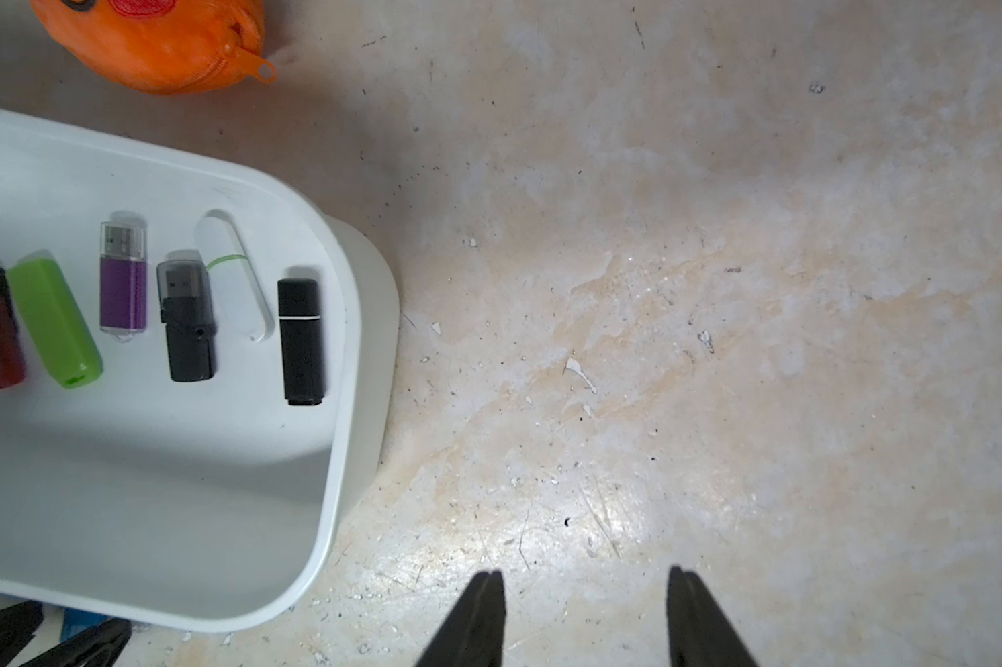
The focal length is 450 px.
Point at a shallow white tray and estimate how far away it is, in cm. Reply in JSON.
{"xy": [142, 496], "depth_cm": 21.9}
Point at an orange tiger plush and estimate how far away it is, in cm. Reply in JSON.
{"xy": [155, 13], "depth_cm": 16.7}
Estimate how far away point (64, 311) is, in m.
0.22
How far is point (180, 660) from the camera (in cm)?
24.9
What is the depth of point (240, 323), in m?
0.22
